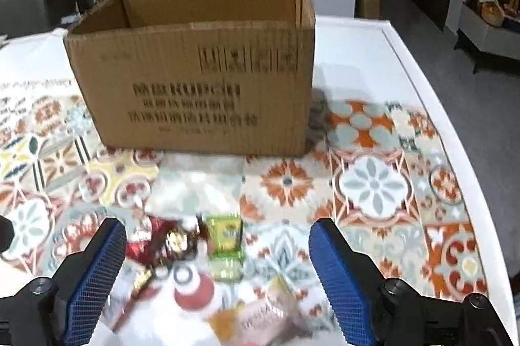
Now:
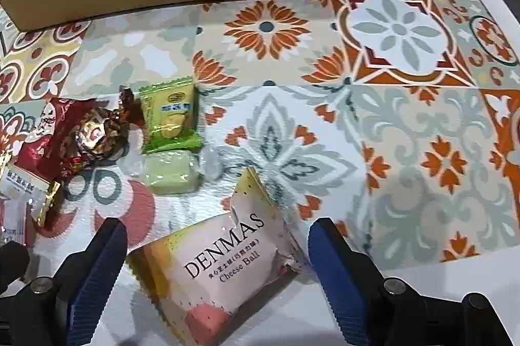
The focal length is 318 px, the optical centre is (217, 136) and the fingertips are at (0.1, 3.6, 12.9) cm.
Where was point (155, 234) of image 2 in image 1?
[214, 304]
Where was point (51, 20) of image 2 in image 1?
[131, 144]
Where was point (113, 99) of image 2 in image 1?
[187, 221]
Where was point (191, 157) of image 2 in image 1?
[238, 263]
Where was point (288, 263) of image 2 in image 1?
[294, 322]
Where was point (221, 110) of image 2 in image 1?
[255, 237]
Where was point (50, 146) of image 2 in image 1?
[148, 247]
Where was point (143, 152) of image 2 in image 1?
[207, 256]
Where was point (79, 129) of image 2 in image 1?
[169, 239]
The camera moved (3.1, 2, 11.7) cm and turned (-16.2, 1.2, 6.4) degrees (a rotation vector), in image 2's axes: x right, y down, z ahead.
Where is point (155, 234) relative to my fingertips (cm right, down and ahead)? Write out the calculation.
In image 1: (214, 304)
Lens distortion: too large to triangulate
Depth ≈ 13.9 cm
Right of the camera ≈ -2.9 cm
Down from the camera ≈ 4.5 cm
From the fingertips = (right, down, depth) - fingertips = (-2.9, 4.5, 13.9) - (0.1, 3.6, 12.9) = (-3.0, 0.9, 1.0) cm
Would the fingertips close on that exact spot? maybe
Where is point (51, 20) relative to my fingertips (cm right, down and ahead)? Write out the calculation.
In image 1: (131, 144)
Lens distortion: too large to triangulate
Depth ≈ 22.7 cm
Right of the camera ≈ -13.9 cm
Down from the camera ≈ -9.7 cm
From the fingertips = (right, down, depth) - fingertips = (-13.9, -9.7, 22.7) - (0.1, 3.6, 12.9) = (-14.0, -13.3, 9.8) cm
Would the fingertips close on that exact spot? no
